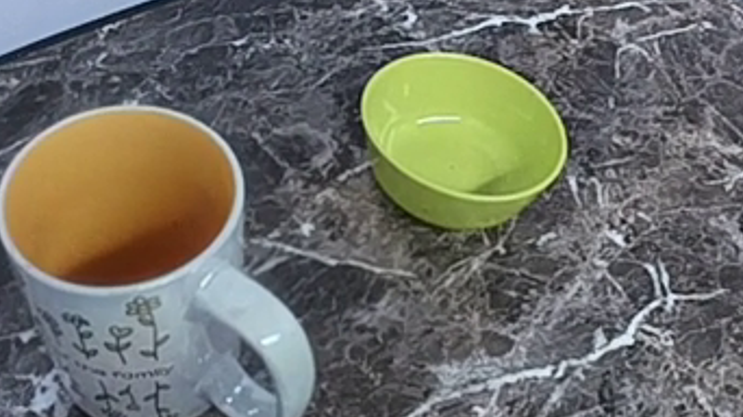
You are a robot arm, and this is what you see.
[INFO] est. distance the green bowl @ [468, 140] to the orange-lined mug @ [120, 205] (centimeters): 22
[INFO] camera-to-orange-lined mug distance (centimeters): 30
[INFO] the orange-lined mug longest visible dimension (centimeters): 13
